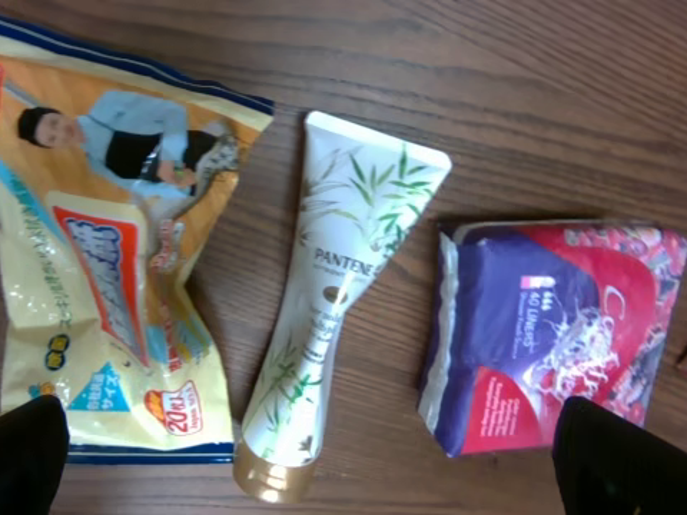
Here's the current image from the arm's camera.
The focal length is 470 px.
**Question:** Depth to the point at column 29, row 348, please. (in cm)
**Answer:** Approximately 23.2 centimetres

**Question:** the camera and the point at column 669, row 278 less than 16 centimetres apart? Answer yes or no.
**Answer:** No

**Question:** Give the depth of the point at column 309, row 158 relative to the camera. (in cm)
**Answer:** Approximately 23.3 centimetres

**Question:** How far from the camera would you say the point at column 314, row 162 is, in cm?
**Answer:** Approximately 23.2 centimetres

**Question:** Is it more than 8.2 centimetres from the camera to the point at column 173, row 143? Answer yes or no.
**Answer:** Yes

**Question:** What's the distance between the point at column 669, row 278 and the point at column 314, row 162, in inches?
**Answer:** Approximately 7.8 inches

